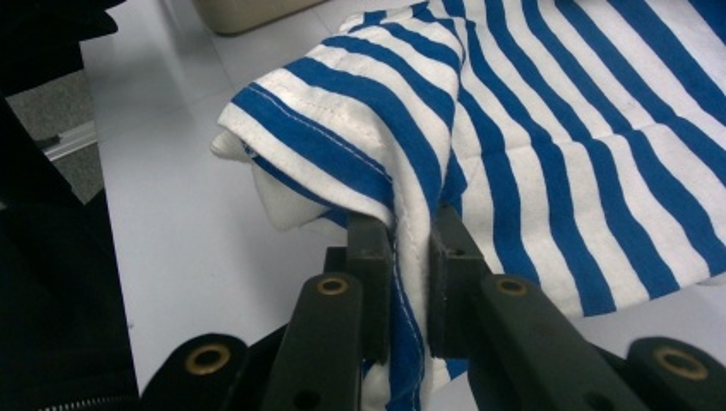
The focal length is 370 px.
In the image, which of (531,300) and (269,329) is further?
(269,329)

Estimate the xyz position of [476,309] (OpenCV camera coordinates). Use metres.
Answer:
(0.021, 0.019, 0.068)

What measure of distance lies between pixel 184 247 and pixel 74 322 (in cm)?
8.2

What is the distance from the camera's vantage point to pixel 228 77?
11.63 inches

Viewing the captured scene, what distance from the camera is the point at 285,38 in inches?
12.30

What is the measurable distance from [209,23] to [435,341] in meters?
0.32

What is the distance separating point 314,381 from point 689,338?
8.47 inches

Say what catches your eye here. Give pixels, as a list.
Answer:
- cloth (516, 129)

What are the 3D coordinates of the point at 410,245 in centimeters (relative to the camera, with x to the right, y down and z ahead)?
(1.1, 1.0, 8.8)

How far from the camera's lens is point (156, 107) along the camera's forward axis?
287 mm

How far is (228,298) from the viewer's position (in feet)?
0.69

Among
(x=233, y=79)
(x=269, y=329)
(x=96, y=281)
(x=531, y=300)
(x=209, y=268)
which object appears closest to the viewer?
(x=531, y=300)

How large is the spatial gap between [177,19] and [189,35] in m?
0.03

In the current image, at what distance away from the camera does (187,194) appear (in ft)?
0.81

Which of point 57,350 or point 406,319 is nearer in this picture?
point 406,319

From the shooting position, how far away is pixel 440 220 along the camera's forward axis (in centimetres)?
9.3

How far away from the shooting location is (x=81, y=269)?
0.26 metres

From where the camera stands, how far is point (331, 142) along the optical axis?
0.10m
